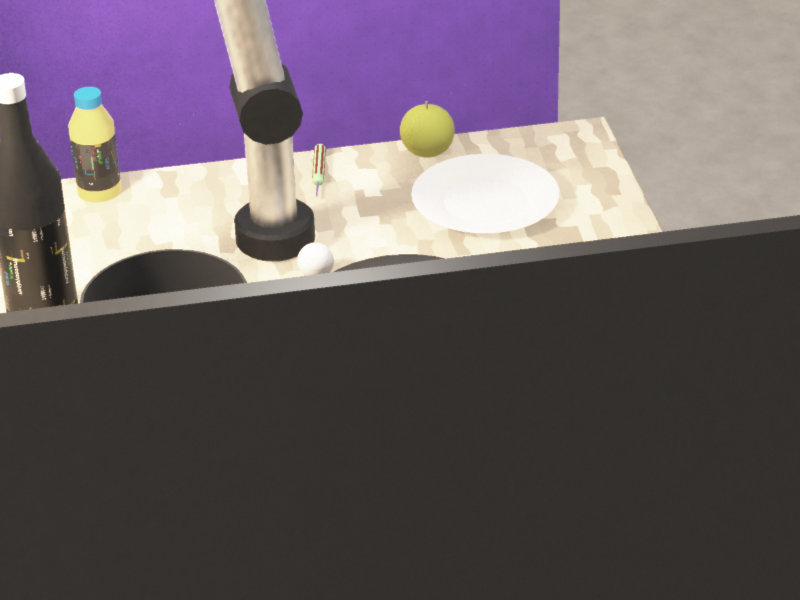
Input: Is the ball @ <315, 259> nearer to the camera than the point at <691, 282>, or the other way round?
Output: the point at <691, 282>
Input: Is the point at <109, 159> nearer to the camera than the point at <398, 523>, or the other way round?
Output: the point at <398, 523>
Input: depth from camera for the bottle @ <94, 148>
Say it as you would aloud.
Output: eight feet
